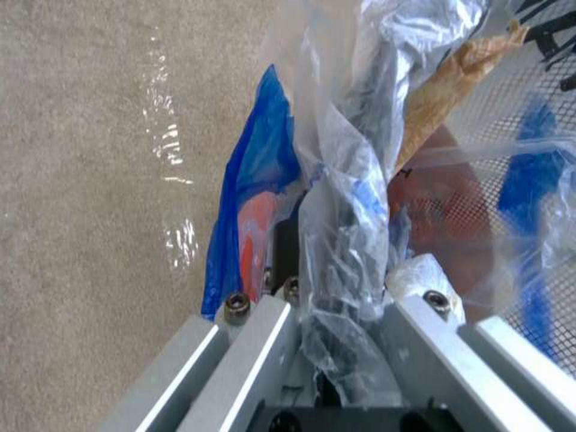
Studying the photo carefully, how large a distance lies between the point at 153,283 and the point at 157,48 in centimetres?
27.2

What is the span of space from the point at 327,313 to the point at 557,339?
213 mm

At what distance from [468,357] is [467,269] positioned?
0.685 ft

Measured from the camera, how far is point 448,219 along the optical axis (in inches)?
10.12

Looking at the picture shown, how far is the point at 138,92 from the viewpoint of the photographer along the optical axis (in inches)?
16.76

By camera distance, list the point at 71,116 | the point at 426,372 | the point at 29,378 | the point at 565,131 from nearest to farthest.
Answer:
the point at 426,372, the point at 565,131, the point at 29,378, the point at 71,116

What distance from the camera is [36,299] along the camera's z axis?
12.81 inches

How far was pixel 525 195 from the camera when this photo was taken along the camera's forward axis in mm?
230

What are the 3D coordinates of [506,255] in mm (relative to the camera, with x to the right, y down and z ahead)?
(181, 25, 239)

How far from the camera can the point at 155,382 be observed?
0.229 ft

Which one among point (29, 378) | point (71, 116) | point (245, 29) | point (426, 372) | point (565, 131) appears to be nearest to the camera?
point (426, 372)

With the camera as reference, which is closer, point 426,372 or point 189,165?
point 426,372

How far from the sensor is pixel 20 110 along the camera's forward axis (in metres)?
0.356

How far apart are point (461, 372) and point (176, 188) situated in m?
0.407

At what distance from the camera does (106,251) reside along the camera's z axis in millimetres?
364

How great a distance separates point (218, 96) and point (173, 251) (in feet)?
0.682

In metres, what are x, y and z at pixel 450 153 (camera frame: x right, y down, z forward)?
(0.138, -0.039, 0.246)

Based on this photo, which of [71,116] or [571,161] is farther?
[71,116]

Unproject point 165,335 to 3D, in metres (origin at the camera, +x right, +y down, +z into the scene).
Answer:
(-0.154, 0.114, 0.372)

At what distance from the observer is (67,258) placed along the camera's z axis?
13.56 inches

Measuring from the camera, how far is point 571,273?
206mm

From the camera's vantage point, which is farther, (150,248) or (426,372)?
(150,248)

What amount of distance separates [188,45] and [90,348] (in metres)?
0.360
